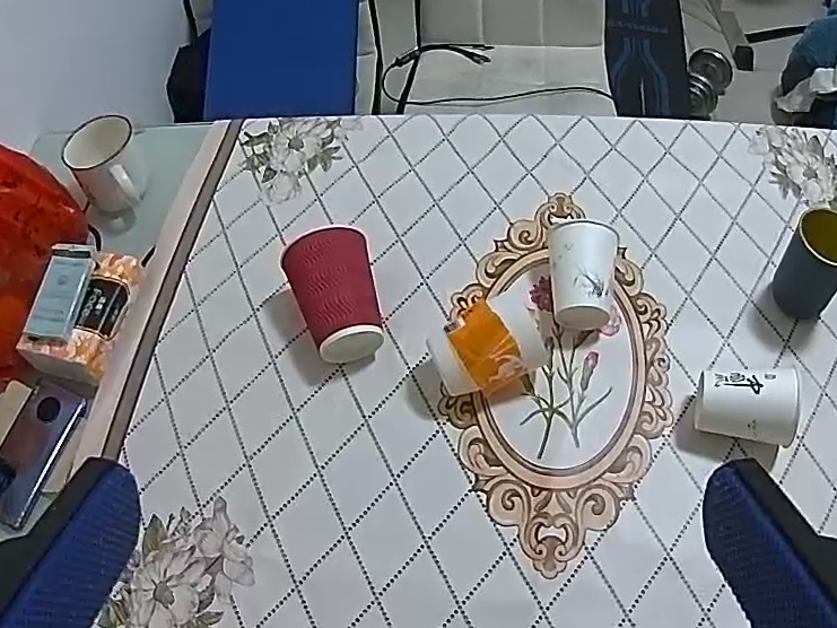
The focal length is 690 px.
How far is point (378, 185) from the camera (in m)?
0.789
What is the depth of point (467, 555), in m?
0.529
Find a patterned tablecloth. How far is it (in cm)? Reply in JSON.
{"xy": [366, 577], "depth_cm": 52.2}
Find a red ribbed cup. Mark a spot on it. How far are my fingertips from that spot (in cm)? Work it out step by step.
Where the fingertips would meet: pixel (415, 440), depth ≈ 13.1 cm
Red ribbed cup: pixel (332, 293), depth ≈ 62.0 cm
Ahead = object depth − fingertip depth = 62.0 − 13.1 = 48.9 cm
Right of the fingertips ≈ -7.5 cm
Down from the fingertips ≈ -0.5 cm
Distance = √(ahead² + right² + down²) = √(48.9² + (-7.5)² + (-0.5)²) = 49.5 cm
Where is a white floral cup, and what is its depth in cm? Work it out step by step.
Pixel: (583, 271)
Edge pixels: (583, 221), (583, 331)
Span in pixels = 331 − 221 = 110 px
Physical span ≈ 10.3 cm
Distance = focal length × physical span / span in pixels = 690 × 10.3 / 110 = 64.6 cm
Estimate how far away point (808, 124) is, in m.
1.701
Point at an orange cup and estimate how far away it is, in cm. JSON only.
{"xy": [482, 354], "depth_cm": 57.4}
